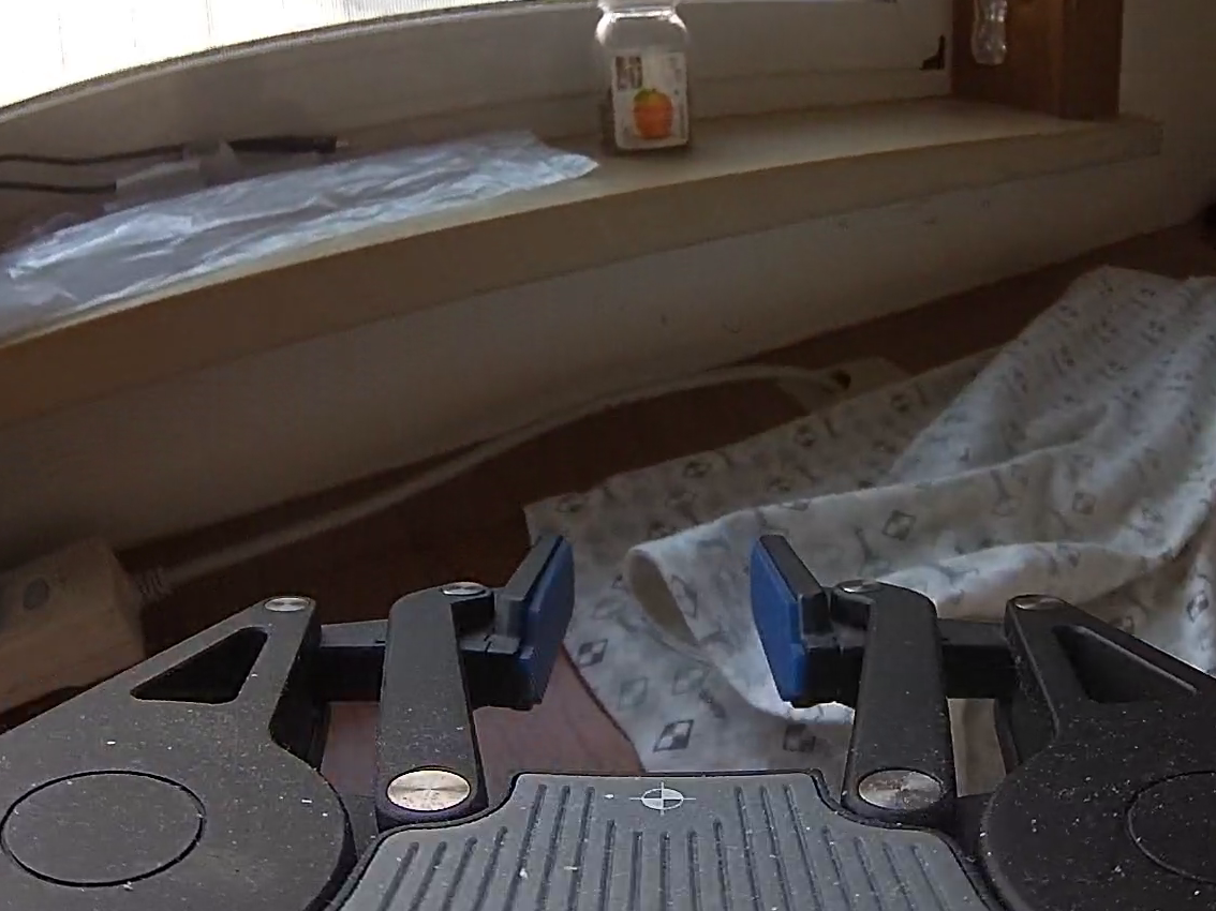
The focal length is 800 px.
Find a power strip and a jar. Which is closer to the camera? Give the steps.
Power strip: at (3, 636), depth ≈ 19.3 cm
Jar: at (643, 68), depth ≈ 36.1 cm
Depths: 19.3 < 36.1
Answer: power strip
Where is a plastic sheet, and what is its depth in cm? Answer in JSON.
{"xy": [271, 218], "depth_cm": 28.4}
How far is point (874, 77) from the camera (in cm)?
53.8
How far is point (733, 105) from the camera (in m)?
0.488
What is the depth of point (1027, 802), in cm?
5.5
